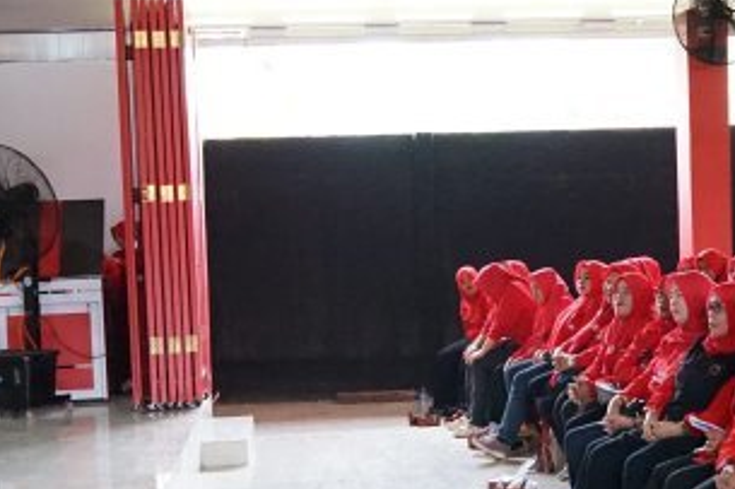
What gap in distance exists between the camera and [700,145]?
7.49m

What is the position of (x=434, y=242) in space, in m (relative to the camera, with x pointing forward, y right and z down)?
(9.59, 0.49, -0.02)

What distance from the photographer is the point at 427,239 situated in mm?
9594

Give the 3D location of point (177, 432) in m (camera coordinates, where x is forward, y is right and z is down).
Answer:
(6.72, -0.95, 0.95)

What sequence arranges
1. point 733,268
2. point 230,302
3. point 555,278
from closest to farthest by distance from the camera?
point 733,268, point 555,278, point 230,302

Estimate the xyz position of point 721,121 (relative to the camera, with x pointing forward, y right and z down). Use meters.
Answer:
(7.52, 2.02, -0.70)

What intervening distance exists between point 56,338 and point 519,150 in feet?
11.7

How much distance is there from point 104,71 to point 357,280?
2.34 m

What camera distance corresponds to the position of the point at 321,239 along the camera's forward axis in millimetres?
9577

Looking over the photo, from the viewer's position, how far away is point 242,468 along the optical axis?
6.82m

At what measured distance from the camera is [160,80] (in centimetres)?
758

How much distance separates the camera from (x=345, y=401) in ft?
30.7

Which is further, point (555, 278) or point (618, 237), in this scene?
point (618, 237)

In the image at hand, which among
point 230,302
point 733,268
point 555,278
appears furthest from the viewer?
point 230,302

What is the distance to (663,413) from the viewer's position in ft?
14.4

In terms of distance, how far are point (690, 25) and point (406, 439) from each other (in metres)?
2.75

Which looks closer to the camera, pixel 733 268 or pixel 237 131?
pixel 733 268

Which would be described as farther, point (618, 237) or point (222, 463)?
point (618, 237)

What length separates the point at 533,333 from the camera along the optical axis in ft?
22.8

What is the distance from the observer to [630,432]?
15.2ft

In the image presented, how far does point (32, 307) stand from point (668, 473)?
478 centimetres

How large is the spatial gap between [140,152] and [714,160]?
128 inches

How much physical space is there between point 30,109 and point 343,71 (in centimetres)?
224
